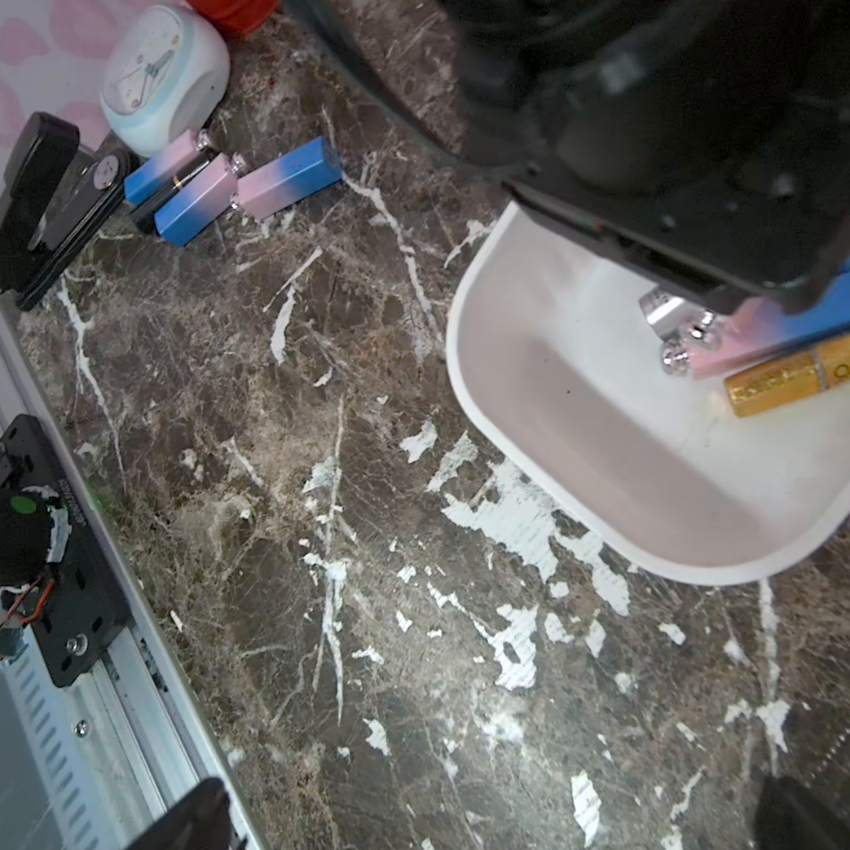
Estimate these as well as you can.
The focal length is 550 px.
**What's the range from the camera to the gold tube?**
8.9 in

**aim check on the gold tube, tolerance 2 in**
No

